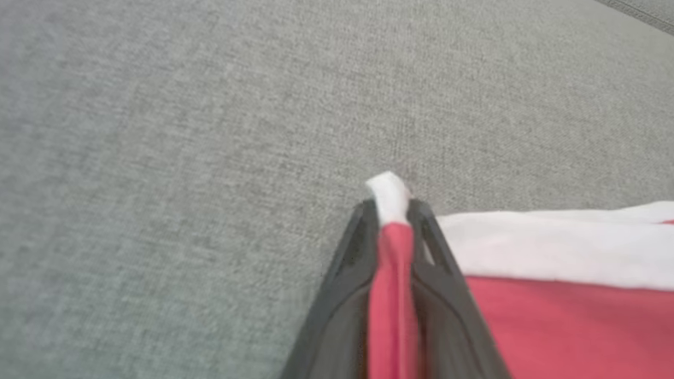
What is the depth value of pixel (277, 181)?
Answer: 4.3 inches
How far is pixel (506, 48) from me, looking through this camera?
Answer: 6.8 inches
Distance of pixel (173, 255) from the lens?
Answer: 3.7 inches
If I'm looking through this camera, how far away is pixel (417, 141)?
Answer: 5.0 inches
